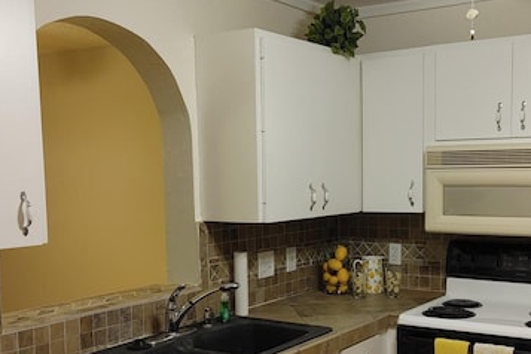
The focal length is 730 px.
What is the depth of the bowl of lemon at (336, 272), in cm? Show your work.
Edges: (337, 245), (343, 294)
True span ≈ 24.6 cm
Apparent span = √((343 − 337)² + (294 − 245)²) = 49 px
Depth = focal length × true span ÷ apparent span = 730 × 24.6 ÷ 49 = 366.5 cm
